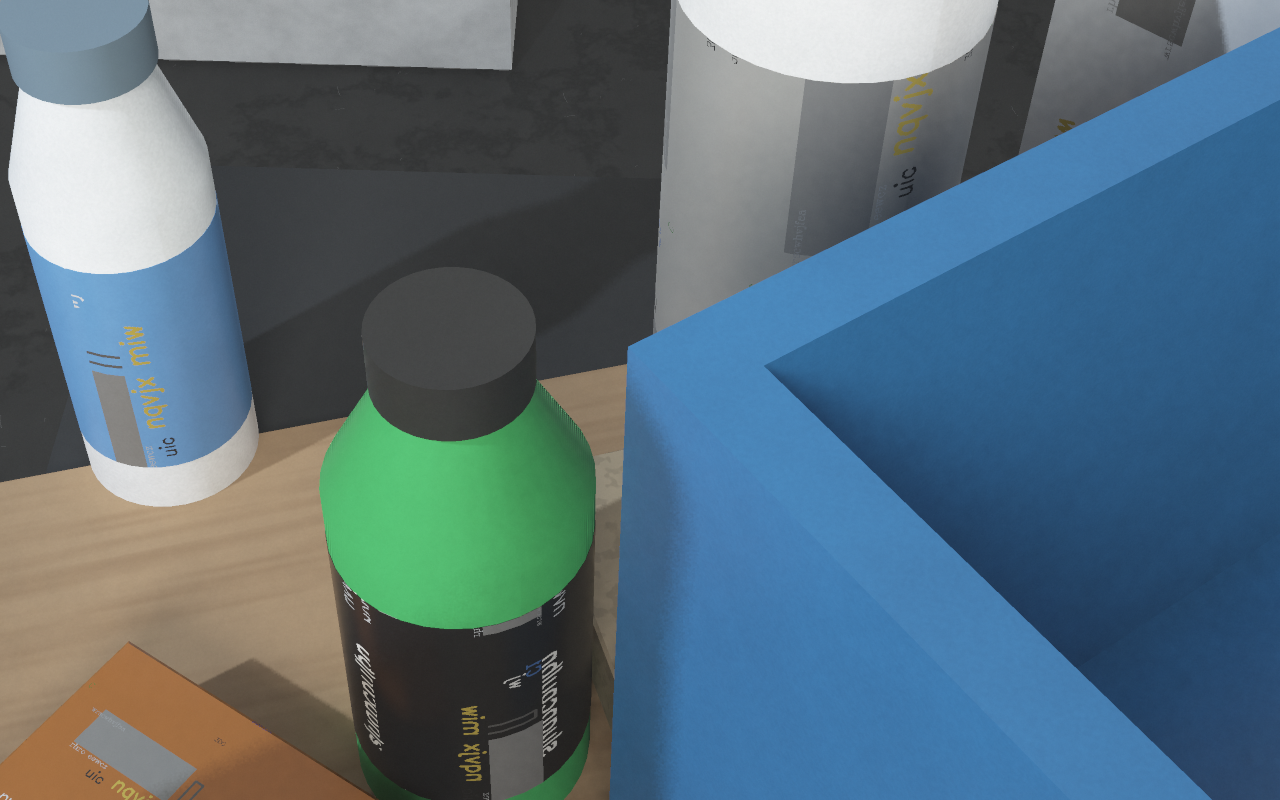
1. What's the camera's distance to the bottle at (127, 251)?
~15.4 in.
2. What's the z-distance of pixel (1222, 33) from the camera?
~16.9 in.
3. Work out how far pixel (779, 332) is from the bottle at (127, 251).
~7.3 in.
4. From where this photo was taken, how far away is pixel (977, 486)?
~12.8 in.
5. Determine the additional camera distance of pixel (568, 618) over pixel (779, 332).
~3.6 in.
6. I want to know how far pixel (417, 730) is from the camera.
~14.3 in.
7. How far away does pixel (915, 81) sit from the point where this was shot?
~14.5 in.
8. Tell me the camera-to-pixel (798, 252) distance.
~15.7 in.
